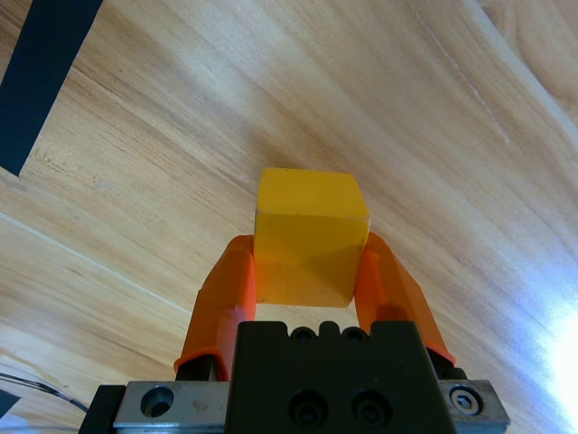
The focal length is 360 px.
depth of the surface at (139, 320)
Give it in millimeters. 233
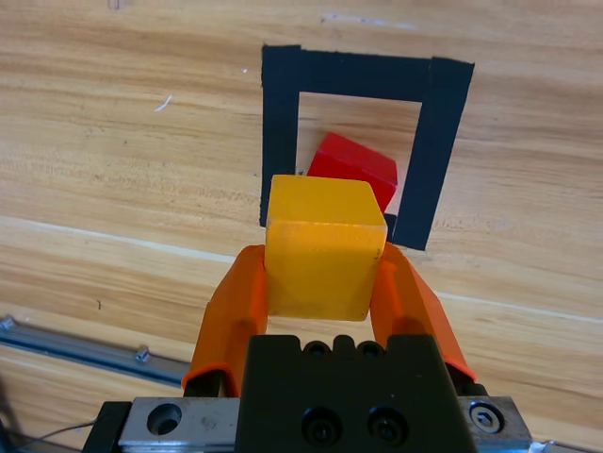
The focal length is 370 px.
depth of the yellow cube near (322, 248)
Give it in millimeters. 121
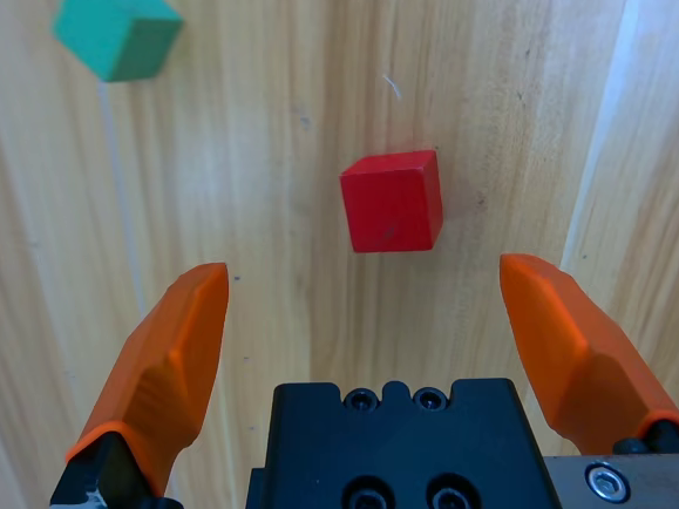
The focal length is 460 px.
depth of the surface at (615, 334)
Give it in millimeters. 97
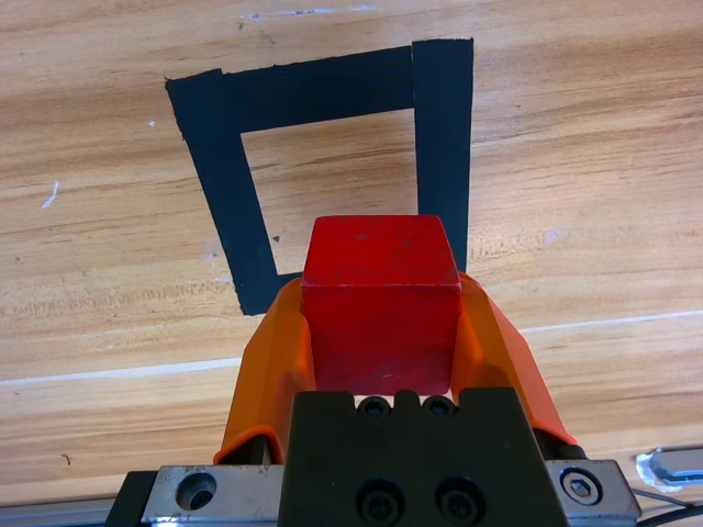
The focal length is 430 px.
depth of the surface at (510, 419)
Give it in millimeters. 74
